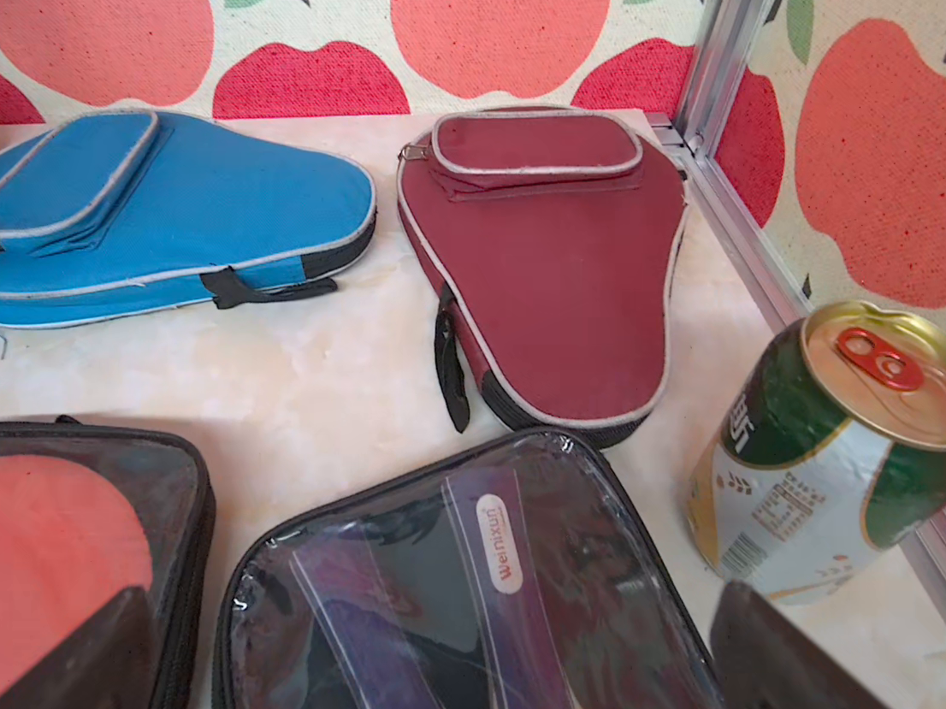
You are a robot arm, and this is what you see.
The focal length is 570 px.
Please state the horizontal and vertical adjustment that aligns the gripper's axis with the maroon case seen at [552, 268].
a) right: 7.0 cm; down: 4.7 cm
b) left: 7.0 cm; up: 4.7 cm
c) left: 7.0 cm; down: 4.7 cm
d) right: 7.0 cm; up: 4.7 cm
a) right: 7.0 cm; down: 4.7 cm
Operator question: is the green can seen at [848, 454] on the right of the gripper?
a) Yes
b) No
a) Yes
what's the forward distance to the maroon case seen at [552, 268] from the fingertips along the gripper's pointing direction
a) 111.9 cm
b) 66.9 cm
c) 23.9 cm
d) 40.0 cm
c) 23.9 cm
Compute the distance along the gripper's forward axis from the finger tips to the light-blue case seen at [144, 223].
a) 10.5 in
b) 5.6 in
a) 10.5 in
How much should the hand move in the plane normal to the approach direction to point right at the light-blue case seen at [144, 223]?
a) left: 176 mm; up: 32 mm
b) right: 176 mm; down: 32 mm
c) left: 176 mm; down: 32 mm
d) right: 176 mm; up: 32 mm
c) left: 176 mm; down: 32 mm
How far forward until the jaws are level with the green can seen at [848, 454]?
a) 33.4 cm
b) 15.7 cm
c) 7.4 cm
c) 7.4 cm
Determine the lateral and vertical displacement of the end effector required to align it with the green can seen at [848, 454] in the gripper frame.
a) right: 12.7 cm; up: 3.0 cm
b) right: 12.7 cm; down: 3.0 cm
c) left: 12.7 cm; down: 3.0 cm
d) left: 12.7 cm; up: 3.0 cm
b) right: 12.7 cm; down: 3.0 cm
